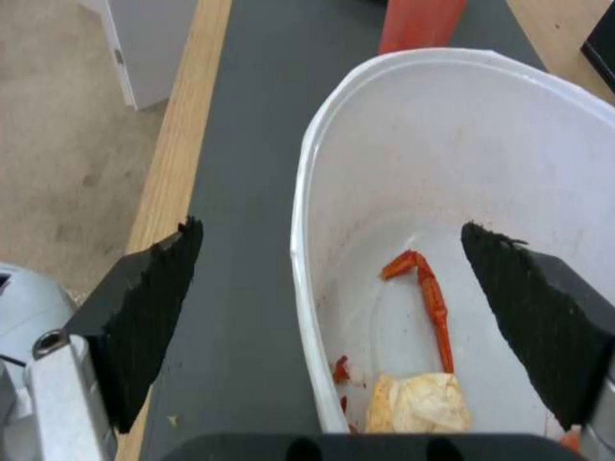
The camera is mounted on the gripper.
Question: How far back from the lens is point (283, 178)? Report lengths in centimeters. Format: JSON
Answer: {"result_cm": 26.7}

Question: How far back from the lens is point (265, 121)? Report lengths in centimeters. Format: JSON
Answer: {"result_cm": 29.2}

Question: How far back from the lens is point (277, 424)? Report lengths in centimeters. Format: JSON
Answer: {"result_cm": 18.6}

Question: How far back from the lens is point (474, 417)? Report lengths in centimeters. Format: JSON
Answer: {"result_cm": 20.4}

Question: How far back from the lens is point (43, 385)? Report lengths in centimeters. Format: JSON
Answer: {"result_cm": 6.2}

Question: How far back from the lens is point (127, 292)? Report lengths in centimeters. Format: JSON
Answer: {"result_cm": 8.1}

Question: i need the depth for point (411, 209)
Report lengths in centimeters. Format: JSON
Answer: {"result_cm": 25.2}

